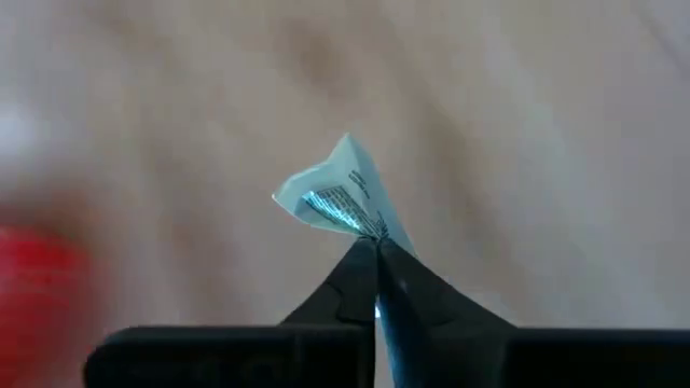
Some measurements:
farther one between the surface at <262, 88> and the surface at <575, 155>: The surface at <262, 88>.
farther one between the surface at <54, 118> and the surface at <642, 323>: The surface at <54, 118>.
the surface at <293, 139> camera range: 134 millimetres.
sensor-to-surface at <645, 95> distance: 115 millimetres.
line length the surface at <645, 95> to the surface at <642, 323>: 74 millimetres.
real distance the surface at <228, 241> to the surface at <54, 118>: 104 millimetres.
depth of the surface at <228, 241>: 132 millimetres.
